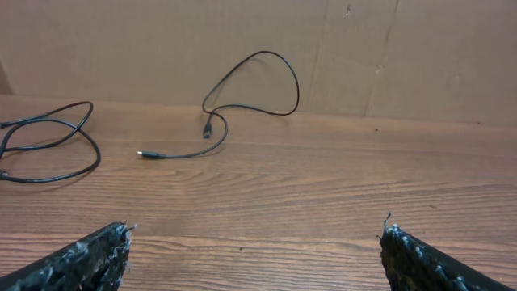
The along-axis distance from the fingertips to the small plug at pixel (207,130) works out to 15.5 inches.
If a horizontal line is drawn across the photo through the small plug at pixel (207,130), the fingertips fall below it.
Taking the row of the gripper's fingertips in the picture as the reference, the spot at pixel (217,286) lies below it.
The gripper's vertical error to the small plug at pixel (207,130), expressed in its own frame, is 4.8 inches down.
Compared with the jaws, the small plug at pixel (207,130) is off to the left.
